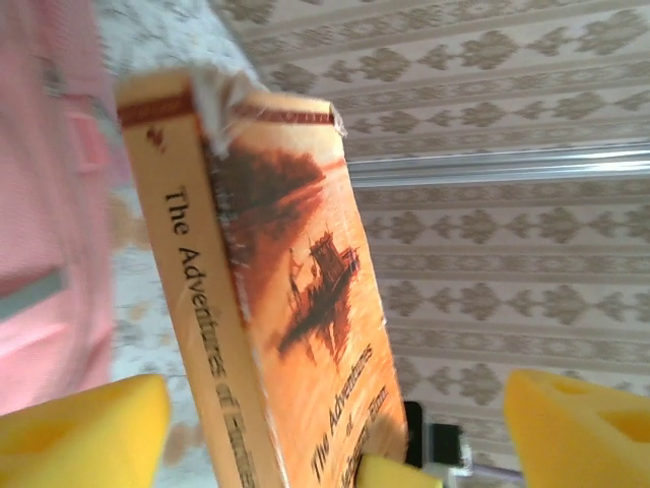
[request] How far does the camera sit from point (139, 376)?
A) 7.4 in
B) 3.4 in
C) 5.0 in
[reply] B) 3.4 in
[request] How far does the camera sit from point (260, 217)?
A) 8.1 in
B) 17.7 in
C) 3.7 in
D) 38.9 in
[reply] C) 3.7 in
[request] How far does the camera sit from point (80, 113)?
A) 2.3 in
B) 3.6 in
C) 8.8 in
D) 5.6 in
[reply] C) 8.8 in
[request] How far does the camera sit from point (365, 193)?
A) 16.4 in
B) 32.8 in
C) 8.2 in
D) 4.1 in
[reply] B) 32.8 in
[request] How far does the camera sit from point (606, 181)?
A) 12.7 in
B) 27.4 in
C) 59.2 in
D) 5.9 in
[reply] B) 27.4 in
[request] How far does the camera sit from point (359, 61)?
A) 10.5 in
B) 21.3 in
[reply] B) 21.3 in
